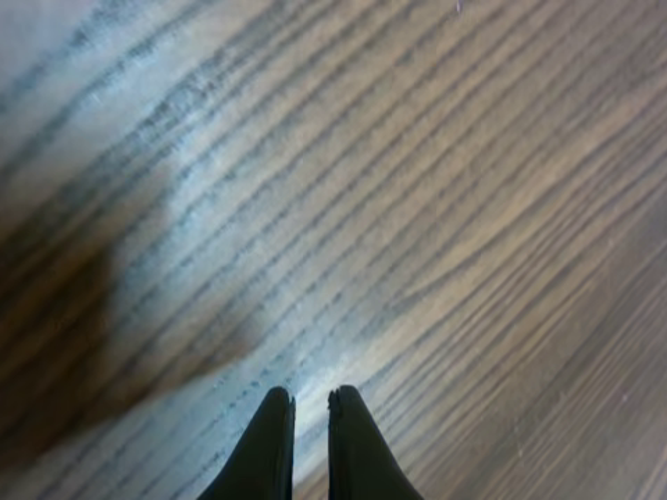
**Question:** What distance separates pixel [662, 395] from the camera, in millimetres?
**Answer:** 219 mm from the camera.

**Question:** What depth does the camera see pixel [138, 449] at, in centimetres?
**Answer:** 9.9 cm or so.

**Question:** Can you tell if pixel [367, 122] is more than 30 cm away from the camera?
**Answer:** no

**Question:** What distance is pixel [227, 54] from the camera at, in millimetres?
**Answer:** The depth is 99 mm.

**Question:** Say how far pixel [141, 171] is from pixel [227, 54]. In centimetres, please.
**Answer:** The distance is about 3.2 cm.

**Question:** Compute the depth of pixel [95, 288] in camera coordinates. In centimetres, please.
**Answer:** Roughly 9.1 cm.

